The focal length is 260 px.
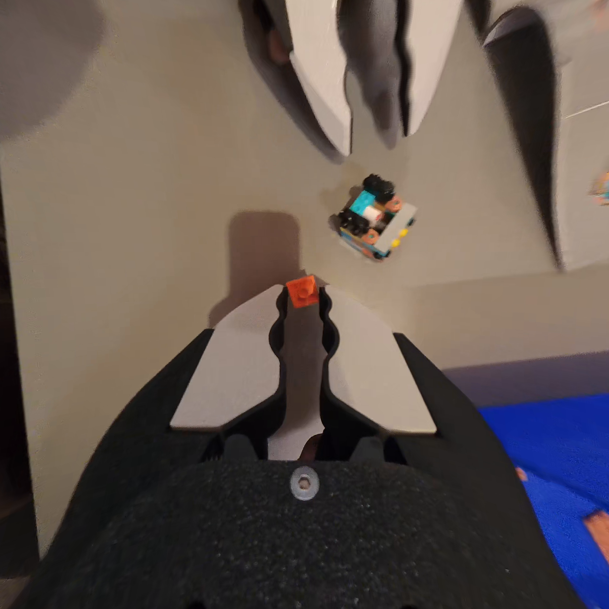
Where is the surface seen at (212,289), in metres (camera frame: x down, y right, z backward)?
(-0.011, -0.064, -0.176)

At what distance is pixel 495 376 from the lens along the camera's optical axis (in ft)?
0.597

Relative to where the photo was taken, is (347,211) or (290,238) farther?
(290,238)

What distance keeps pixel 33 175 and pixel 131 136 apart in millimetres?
70

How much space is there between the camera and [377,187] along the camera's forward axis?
143 millimetres

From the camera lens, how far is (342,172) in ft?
0.576

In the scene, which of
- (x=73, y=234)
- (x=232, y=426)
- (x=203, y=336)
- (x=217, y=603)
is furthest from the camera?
(x=73, y=234)

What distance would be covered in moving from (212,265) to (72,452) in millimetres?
161

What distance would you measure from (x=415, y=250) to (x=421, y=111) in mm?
79

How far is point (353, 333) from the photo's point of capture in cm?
9.5

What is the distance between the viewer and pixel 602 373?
0.184 m

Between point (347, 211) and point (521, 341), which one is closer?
point (347, 211)

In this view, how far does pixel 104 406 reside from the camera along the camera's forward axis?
17.6 cm

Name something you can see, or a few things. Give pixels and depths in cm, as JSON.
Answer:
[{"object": "small Lego assembly", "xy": [372, 217], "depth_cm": 15.0}, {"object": "small orange plate", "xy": [302, 296], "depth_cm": 15.1}, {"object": "blue parts bin", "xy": [543, 461], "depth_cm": 11.8}, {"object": "grey table", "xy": [132, 197], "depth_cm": 17.2}]

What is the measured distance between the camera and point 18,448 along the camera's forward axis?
0.179 meters

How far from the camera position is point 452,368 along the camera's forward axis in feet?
0.595

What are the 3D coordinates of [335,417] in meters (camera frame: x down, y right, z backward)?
(0.032, 0.009, -0.071)

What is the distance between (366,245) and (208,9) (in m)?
0.190
